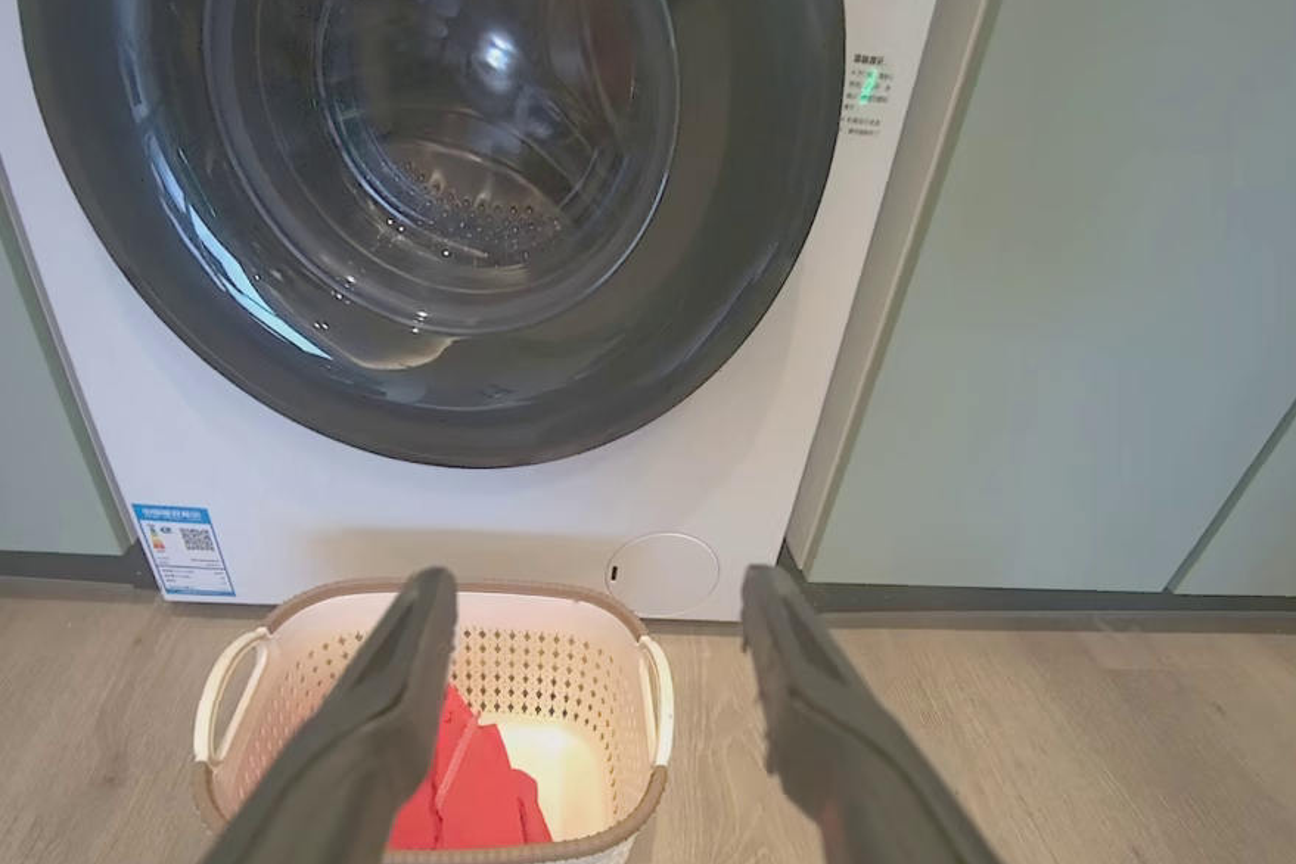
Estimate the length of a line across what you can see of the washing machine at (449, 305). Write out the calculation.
Real span ≈ 59.4 cm
Opposite edges: (47, 305), (849, 305)
Span in the image = 849 − 47 = 802 px
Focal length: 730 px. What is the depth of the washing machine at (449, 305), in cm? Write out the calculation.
Distance from the camera = focal length × real span ÷ span in the image = 730 × 59.4 ÷ 802 = 54.1 cm
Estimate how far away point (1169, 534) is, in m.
0.727
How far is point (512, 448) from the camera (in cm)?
56.2
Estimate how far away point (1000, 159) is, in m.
0.494
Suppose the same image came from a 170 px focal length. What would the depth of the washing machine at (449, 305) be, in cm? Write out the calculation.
Distance from the camera = focal length × real span ÷ span in the image = 170 × 59.4 ÷ 802 = 12.6 cm
